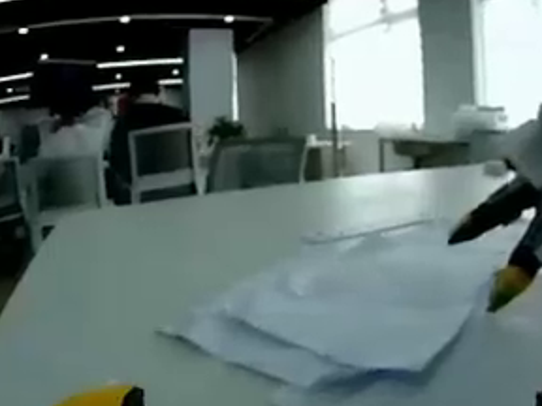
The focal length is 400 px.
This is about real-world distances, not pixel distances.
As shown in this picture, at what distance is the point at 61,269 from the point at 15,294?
10.1 cm

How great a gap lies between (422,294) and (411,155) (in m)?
2.955

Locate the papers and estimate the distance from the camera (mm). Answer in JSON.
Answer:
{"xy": [392, 322], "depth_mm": 333}

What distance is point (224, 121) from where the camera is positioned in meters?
3.853

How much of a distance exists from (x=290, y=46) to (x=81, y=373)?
19.154ft

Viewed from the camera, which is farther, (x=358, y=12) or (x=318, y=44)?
(x=318, y=44)

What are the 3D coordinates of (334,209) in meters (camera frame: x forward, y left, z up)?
(0.834, -0.134, -0.014)

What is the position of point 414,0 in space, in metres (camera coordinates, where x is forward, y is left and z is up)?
(3.279, -1.316, 1.968)

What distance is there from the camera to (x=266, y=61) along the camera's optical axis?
624.5 centimetres

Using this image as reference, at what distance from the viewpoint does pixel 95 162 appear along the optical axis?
6.839ft

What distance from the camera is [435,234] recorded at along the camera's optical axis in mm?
594

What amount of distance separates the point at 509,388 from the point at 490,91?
309.8cm

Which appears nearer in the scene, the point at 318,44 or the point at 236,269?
the point at 236,269

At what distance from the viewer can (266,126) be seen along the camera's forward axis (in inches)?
253.15

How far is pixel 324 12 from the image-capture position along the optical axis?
468.5 centimetres

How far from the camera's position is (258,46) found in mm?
6402

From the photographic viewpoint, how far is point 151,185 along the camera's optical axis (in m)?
2.412

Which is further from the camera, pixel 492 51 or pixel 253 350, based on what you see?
pixel 492 51
